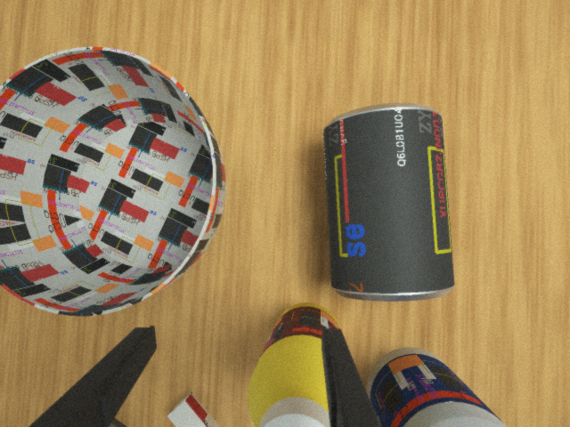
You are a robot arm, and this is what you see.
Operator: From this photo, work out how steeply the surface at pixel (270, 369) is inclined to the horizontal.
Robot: approximately 68°
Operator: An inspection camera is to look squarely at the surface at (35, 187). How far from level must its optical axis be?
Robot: approximately 15°
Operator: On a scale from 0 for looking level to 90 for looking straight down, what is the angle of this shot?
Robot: approximately 84°
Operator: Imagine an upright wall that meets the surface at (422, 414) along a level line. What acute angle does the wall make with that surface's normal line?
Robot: approximately 90°
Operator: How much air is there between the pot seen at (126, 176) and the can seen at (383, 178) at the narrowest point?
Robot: approximately 6.4 cm
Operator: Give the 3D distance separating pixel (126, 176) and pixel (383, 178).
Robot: approximately 19.6 cm
